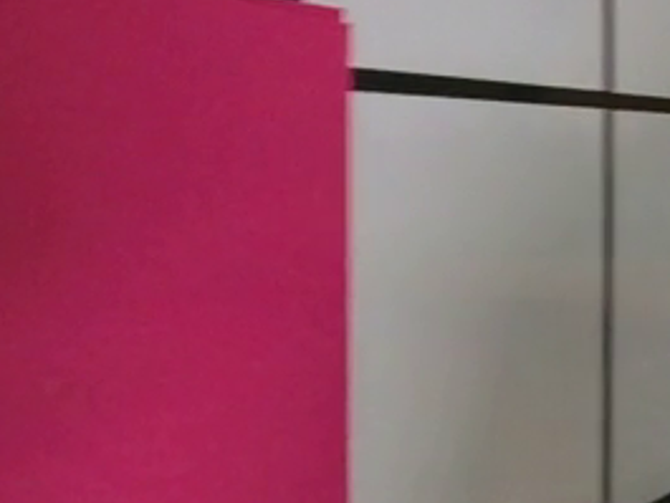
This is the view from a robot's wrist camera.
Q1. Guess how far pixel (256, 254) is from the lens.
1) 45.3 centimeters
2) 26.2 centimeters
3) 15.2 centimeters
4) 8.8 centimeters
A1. 3)

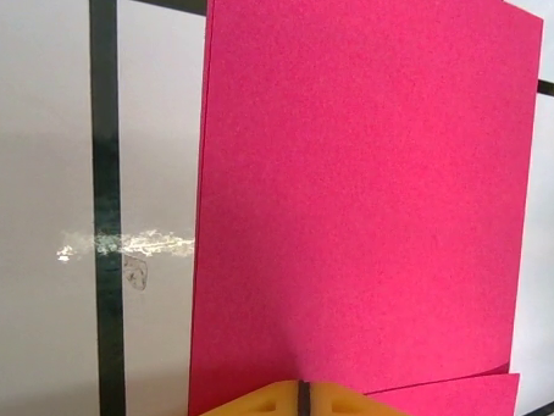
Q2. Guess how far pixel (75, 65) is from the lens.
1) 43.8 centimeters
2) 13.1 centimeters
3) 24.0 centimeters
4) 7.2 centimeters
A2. 4)

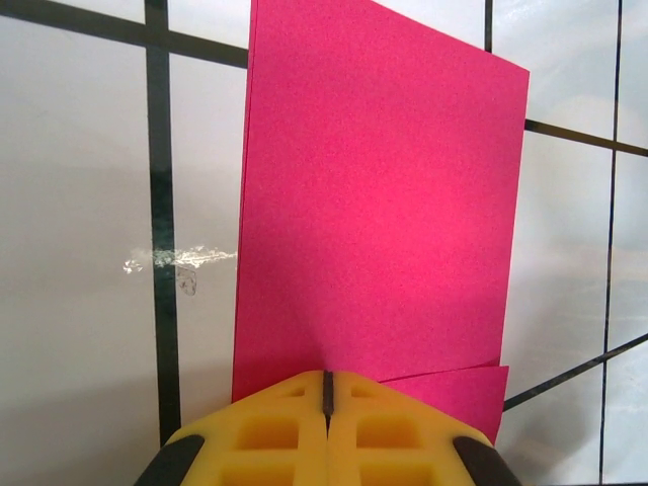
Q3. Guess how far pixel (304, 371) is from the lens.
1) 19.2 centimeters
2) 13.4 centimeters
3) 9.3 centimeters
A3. 3)

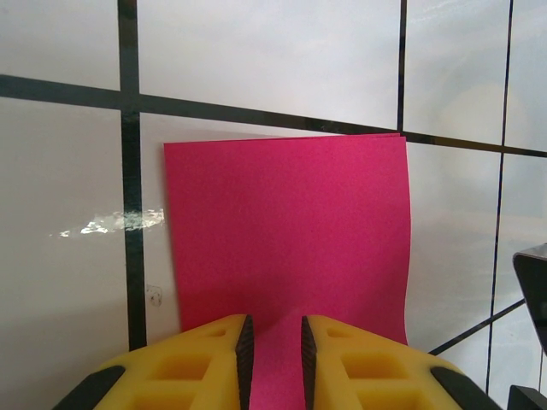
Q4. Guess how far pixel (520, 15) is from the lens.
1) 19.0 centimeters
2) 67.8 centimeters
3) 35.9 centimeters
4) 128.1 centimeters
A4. 1)

